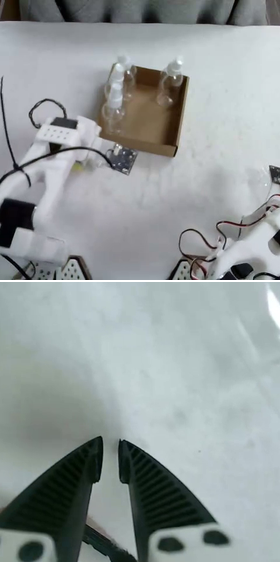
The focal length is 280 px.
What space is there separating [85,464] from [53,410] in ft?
0.157

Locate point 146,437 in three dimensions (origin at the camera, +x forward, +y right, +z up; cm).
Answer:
(15.5, 0.4, -0.9)

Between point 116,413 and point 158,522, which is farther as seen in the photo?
point 116,413

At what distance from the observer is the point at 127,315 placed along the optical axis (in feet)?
0.423

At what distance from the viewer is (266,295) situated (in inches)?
5.01

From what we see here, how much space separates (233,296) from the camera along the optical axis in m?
0.127

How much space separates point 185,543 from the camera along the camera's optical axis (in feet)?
0.258

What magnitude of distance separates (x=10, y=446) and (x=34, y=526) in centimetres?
8.7

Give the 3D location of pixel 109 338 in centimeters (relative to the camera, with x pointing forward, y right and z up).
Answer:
(13.3, -1.5, 4.0)

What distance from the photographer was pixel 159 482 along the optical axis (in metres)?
0.105

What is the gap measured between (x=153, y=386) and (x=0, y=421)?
0.085 metres

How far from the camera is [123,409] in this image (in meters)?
0.149

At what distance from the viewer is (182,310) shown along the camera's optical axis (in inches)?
5.09

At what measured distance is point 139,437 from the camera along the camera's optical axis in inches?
6.11

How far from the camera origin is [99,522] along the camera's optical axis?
177 millimetres

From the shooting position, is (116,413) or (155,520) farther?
(116,413)

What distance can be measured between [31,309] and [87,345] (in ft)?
0.100

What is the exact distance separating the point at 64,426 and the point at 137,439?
4.1 centimetres

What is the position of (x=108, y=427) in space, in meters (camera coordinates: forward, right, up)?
(0.152, -0.018, -0.003)

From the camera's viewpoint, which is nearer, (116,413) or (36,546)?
(36,546)

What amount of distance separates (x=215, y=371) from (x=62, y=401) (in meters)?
0.081
